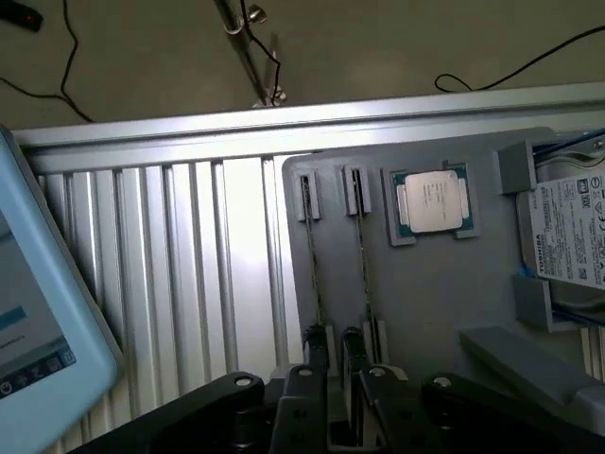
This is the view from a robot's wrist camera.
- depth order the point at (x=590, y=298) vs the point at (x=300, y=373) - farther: The point at (x=590, y=298).
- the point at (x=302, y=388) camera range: 9.8 centimetres.
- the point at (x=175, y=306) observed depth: 29.1 centimetres.
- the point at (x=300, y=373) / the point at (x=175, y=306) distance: 20.9 centimetres.
